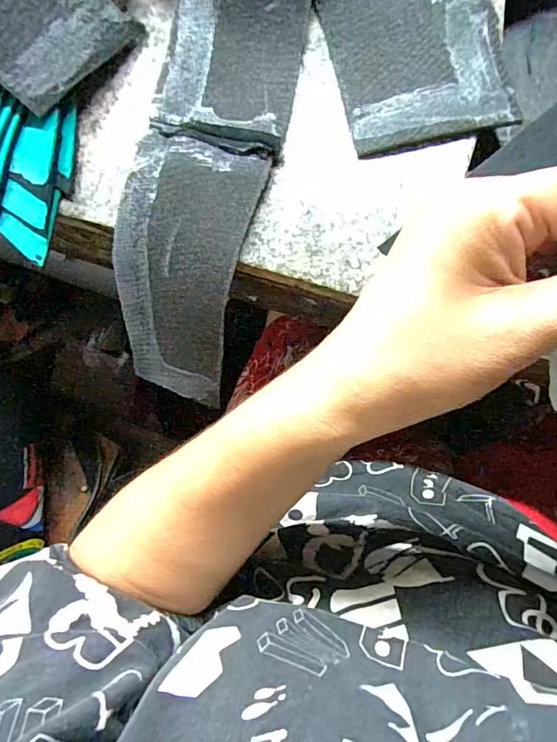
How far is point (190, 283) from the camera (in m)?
0.263
